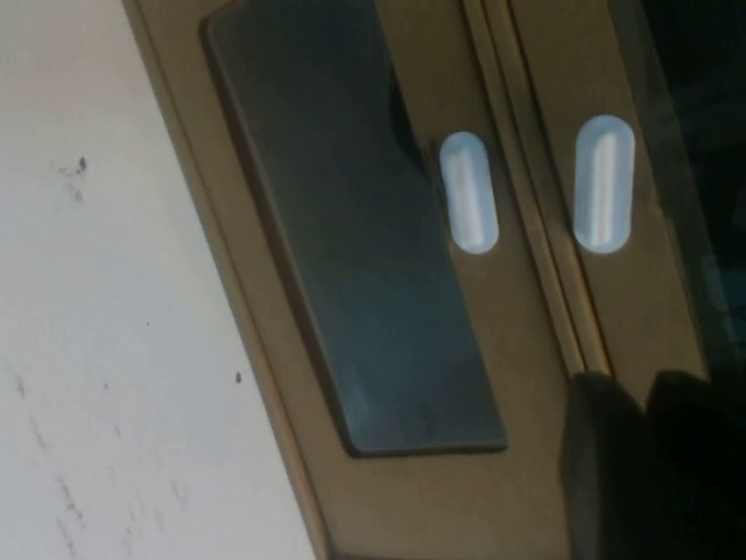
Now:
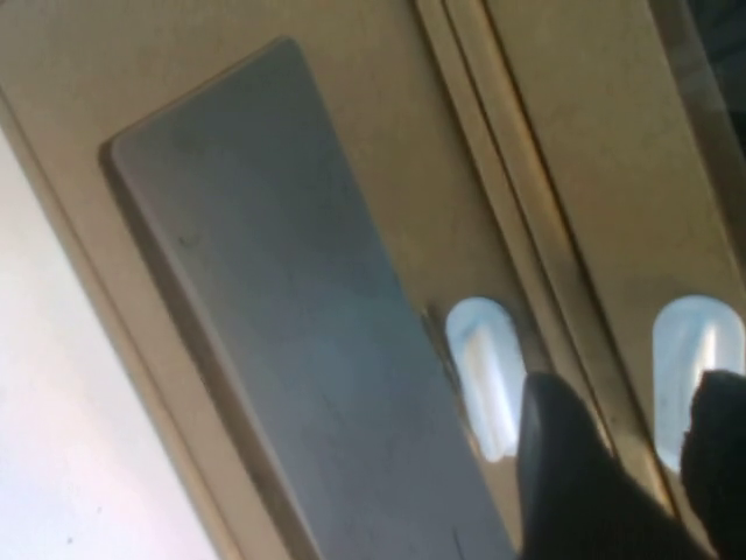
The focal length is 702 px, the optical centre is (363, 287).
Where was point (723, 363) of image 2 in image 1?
[620, 163]
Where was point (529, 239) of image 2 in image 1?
[502, 83]
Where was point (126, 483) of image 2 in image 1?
[182, 296]
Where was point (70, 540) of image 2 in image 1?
[139, 323]
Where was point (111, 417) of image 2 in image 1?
[174, 243]
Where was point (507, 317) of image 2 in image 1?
[482, 146]
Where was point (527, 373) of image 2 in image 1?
[493, 189]
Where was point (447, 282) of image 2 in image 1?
[442, 121]
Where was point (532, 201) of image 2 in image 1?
[506, 54]
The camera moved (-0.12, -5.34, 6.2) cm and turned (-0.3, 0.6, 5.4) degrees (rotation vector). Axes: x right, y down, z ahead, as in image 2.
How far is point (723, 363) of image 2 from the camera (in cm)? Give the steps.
Match in image 1: (620, 163)
Lens distortion: small
Corrected for the turn = (620, 163) rotated by (0.3, -0.6, -5.4) degrees = (599, 136)
Shift in y = 136 - 363 = -227 px
Pixels from centre = 136 - 287 = -151 px
Depth = (focal length * move down - pixels from centre * move ahead) / shift = (702 * (-5.34) - (-151) * 6.2) / (-227) = (-3748.68 - (-936.2)) / (-227) = -2812.48 / (-227) = 12.4 cm
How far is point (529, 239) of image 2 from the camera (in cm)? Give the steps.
Match in image 1: (502, 83)
Lens distortion: small
Corrected for the turn = (502, 83) rotated by (0.3, -0.6, -5.4) degrees = (475, 68)
Shift in y = 68 - 239 = -171 px
Pixels from centre = 68 - 287 = -219 px
Depth = (focal length * move down - pixels from centre * move ahead) / shift = (702 * (-5.34) - (-219) * 6.2) / (-171) = (-3748.68 - (-1357.8)) / (-171) = -2390.88 / (-171) = 14.0 cm
